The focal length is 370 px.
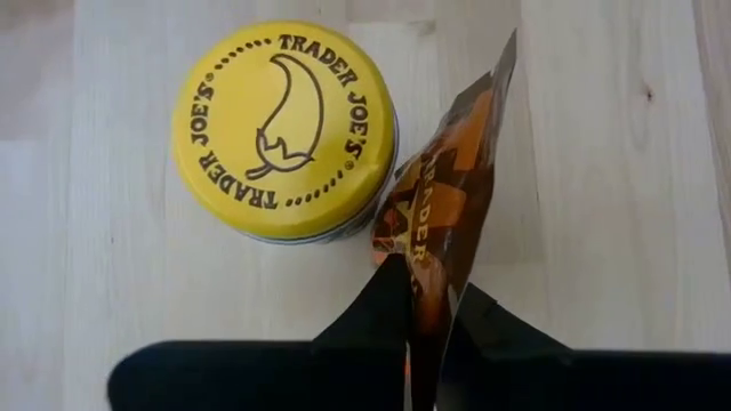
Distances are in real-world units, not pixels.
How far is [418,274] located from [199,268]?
133 mm

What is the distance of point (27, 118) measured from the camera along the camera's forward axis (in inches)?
7.20

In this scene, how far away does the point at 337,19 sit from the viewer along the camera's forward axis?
7.53 inches

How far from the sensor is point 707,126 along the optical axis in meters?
0.190

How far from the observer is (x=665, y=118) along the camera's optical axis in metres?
0.190

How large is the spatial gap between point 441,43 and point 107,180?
0.181m

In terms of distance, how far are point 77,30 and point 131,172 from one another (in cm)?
8.1

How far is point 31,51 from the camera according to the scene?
186 millimetres

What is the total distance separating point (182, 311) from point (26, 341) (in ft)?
0.240

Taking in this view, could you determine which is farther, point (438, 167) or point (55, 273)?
point (55, 273)

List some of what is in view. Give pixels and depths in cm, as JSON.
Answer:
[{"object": "yellow-lidded jar", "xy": [283, 128], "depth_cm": 7.5}, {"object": "orange packet", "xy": [443, 217], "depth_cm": 7.7}]

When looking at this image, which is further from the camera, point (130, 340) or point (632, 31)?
point (632, 31)

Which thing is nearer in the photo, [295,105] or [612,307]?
[295,105]

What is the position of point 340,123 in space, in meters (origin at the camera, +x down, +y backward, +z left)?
(-0.017, -0.075, 0.006)

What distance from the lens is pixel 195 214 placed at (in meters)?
0.180

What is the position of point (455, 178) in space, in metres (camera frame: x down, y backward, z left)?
(-0.006, -0.077, -0.018)

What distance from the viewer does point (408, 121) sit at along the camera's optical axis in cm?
18.7

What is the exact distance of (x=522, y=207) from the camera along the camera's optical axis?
0.183 m
